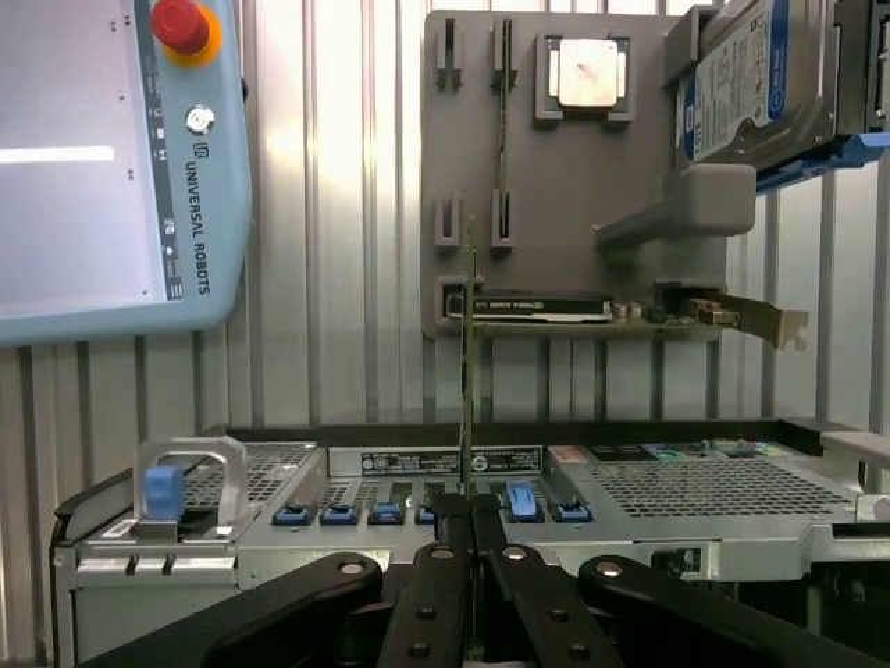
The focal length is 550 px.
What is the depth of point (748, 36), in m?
0.279
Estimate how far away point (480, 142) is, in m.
0.365
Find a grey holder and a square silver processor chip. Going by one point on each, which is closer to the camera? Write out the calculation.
Grey holder: pixel (224, 448), depth ≈ 24.5 cm
Square silver processor chip: pixel (588, 61), depth ≈ 35.0 cm
Comparison: 24.5 < 35.0
Closer: grey holder
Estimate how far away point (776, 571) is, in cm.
21.5
